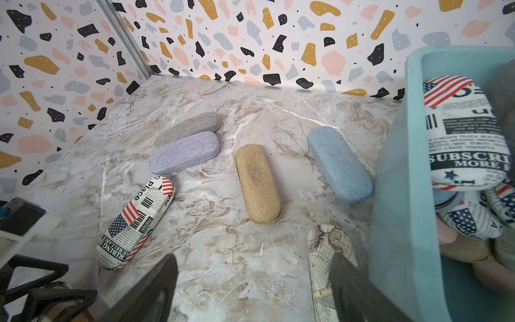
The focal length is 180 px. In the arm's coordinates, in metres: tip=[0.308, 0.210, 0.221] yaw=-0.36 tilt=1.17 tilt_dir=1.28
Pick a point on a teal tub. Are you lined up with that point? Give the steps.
Teal tub: pixel (396, 267)
Where the gripper would land, going straight down: (277, 300)
Error right in the picture: about 0.109 m
Error up in the picture: about 0.013 m
Picture right, in the arm's axes = (cos(yaw), sin(yaw)) = (cos(-0.36), sin(-0.36)) = (0.936, -0.352)
Picture up, in the arm's axes = (-sin(yaw), cos(yaw)) = (0.352, 0.936)
Move = error right * picture right + error up * picture up = 0.109 * (0.936, -0.352) + 0.013 * (0.352, 0.936) = (0.107, -0.026) m
Goal = tip + move = (0.308, 0.210) + (0.107, -0.026) = (0.415, 0.184) m
Length of the move = sqrt(0.107^2 + (-0.026)^2) = 0.110 m
Lined up (within 0.02 m)? 0.110 >= 0.02, so no
